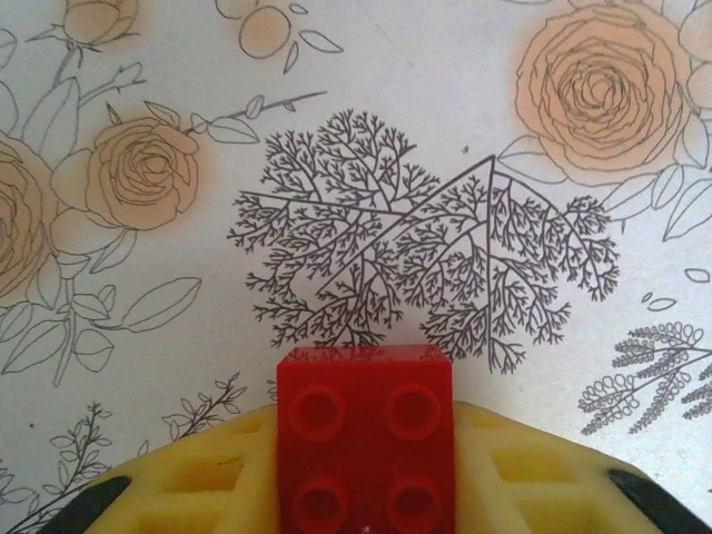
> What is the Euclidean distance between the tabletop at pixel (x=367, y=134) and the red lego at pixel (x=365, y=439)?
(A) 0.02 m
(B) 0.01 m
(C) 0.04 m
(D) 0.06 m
(D) 0.06 m
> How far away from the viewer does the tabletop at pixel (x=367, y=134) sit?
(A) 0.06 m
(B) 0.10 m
(B) 0.10 m
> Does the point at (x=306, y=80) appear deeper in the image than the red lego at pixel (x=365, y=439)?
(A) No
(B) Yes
(B) Yes
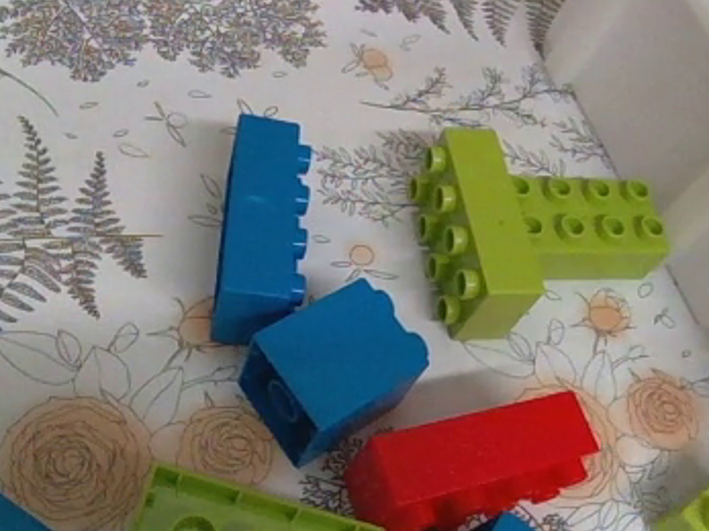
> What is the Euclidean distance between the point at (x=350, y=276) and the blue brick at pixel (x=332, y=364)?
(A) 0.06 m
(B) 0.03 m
(A) 0.06 m
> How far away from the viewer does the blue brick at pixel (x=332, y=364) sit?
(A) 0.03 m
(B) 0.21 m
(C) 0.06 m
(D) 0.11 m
(B) 0.21 m
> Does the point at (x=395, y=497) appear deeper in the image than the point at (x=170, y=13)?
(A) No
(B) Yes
(A) No
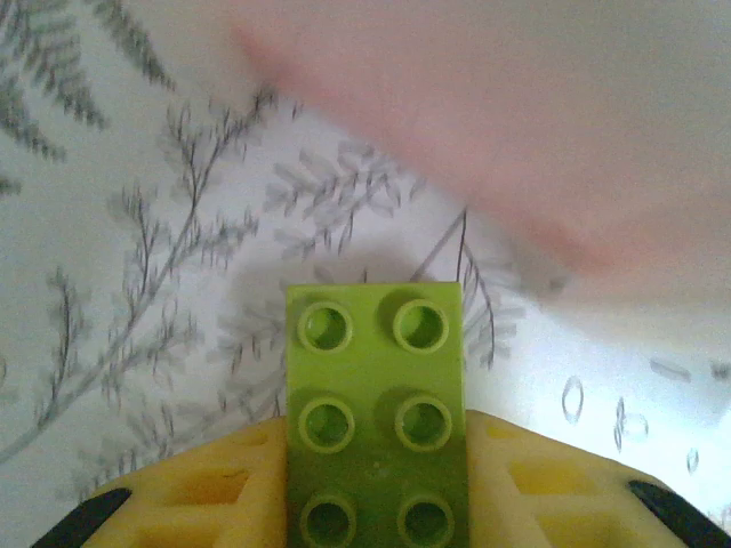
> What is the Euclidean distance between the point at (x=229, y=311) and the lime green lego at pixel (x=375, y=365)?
0.04 m
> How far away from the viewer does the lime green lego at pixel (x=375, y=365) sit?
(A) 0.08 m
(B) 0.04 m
(A) 0.08 m
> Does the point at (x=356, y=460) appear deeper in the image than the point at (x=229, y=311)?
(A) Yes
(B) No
(B) No
